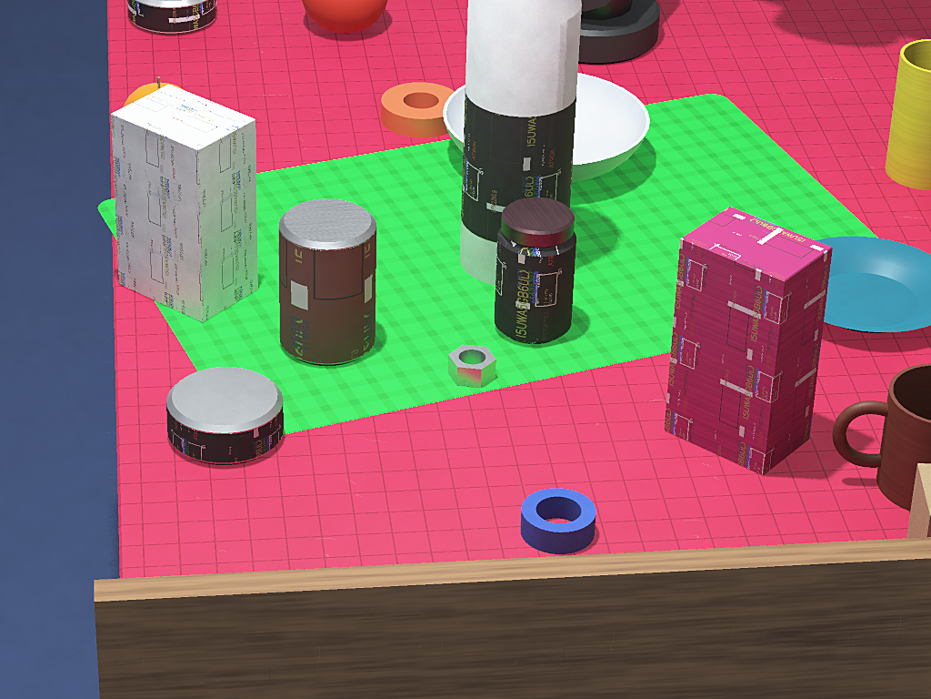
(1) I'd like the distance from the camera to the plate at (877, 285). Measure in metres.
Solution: About 2.16 m
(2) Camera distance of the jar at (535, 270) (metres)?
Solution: About 2.03 m
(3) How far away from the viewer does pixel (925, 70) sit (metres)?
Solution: About 2.24 m
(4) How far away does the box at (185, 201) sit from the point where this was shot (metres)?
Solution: About 2.03 m
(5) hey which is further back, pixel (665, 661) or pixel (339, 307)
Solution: Pixel (339, 307)
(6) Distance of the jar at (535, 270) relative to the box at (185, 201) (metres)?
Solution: About 0.27 m
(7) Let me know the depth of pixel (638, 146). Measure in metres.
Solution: About 2.28 m
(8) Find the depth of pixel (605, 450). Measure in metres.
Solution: About 1.95 m
